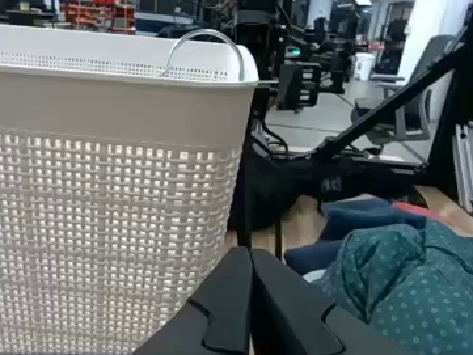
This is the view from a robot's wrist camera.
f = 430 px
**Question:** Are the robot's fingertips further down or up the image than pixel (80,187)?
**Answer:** down

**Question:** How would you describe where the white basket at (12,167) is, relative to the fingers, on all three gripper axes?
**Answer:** left by 3.7 inches / up by 0.3 inches / forward by 3.1 inches

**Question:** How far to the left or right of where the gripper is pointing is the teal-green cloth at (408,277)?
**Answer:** right by 5.6 inches

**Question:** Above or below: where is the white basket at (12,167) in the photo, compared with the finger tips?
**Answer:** above

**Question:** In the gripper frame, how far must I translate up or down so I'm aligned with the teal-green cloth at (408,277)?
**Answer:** down by 4.4 inches

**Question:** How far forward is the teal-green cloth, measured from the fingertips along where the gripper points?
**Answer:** around 7.5 inches

